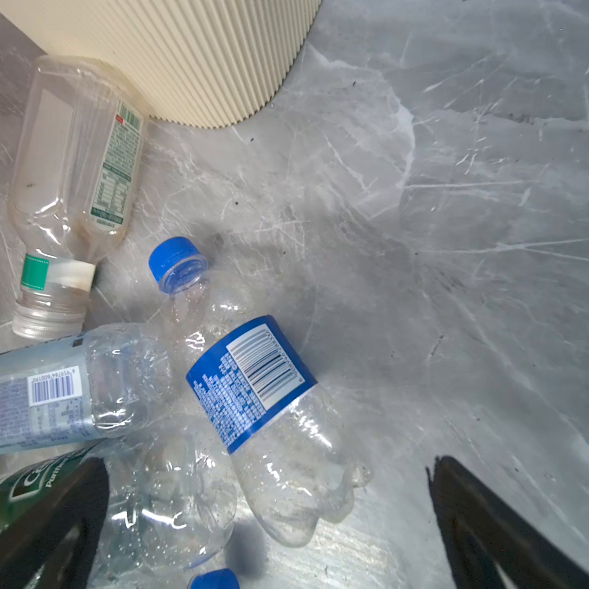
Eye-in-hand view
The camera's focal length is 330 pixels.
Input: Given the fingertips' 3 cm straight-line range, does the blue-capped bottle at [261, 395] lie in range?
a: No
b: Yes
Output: a
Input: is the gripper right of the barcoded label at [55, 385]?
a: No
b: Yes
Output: b
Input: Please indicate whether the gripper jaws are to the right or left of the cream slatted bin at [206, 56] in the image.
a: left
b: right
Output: b
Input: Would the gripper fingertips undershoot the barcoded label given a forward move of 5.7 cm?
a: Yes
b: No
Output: a
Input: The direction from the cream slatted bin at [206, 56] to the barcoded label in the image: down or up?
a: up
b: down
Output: b
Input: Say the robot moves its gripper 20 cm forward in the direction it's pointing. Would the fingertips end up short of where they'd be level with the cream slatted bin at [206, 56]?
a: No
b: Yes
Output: a
